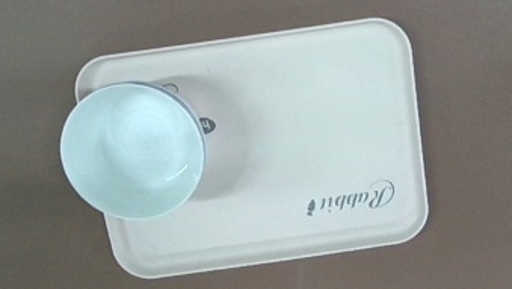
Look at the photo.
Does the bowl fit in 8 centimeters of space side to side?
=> No
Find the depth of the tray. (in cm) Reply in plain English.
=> The range from the camera to the tray is 54.5 centimeters.
